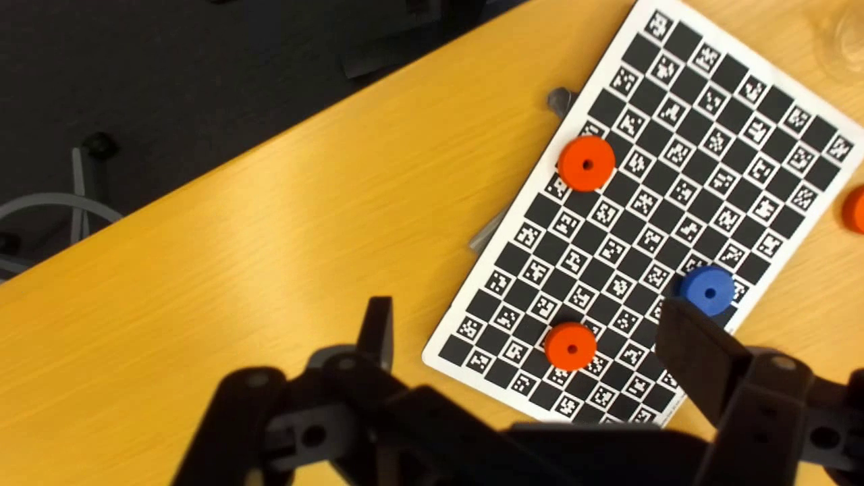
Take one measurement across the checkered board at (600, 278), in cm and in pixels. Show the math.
Physical size ~ 29.9 cm
Opposite edges: (508, 405), (762, 58)
Apparent size = sqrt((762 - 508)**2 + (405 - 58)**2) = 430 px
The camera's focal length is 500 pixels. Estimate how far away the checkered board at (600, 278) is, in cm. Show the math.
Distance = focal length * physical size / apparent size = 500 * 29.9 / 430 = 34.8 cm
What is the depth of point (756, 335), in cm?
38.0
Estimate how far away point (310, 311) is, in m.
0.384
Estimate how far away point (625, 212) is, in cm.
34.8
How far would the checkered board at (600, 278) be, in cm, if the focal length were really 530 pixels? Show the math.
Distance = focal length * physical size / apparent size = 530 * 29.9 / 430 = 36.9 cm
